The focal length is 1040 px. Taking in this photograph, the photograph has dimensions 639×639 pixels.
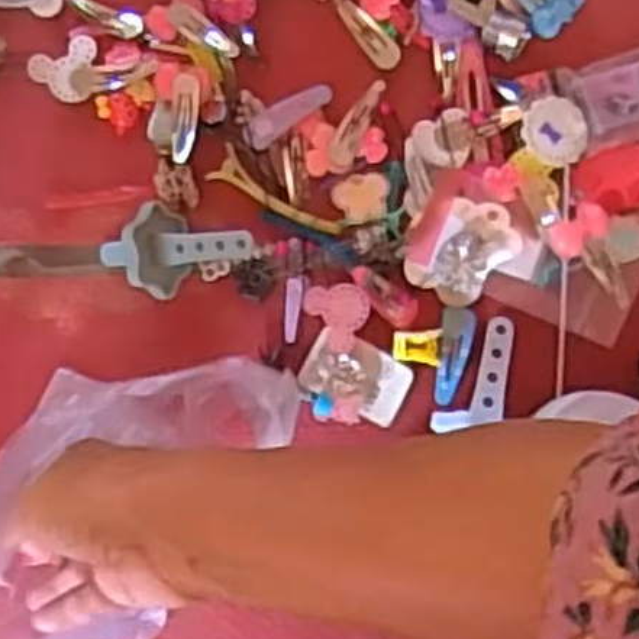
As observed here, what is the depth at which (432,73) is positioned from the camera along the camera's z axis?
538mm

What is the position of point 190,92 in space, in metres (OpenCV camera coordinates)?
(-0.066, -0.117, 0.528)

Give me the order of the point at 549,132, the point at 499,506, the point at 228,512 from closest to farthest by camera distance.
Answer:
the point at 499,506
the point at 228,512
the point at 549,132

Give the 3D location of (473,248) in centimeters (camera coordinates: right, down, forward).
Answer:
(7.6, -3.6, 52.6)

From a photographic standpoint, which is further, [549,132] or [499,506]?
[549,132]

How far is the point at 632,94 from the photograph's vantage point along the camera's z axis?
0.534 metres

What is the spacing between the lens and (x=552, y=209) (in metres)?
0.532

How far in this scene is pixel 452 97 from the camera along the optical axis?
0.543 m

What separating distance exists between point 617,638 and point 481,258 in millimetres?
331

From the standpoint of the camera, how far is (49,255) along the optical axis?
544 millimetres

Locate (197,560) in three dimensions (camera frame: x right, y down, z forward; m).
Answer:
(-0.041, 0.081, 0.356)

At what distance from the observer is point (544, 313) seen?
0.542m

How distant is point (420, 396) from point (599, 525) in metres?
0.327

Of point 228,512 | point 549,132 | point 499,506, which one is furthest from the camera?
point 549,132

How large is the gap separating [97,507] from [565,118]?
0.300 meters

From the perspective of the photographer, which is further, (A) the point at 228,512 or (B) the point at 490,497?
(A) the point at 228,512

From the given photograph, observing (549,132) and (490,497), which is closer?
(490,497)

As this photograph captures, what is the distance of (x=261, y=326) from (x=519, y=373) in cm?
13.3

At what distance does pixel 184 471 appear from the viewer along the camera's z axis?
352 millimetres

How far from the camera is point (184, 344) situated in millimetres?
548

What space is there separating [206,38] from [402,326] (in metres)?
0.180

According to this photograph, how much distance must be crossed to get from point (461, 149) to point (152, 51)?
168 millimetres

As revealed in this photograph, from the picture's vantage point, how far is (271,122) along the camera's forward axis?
0.538 m
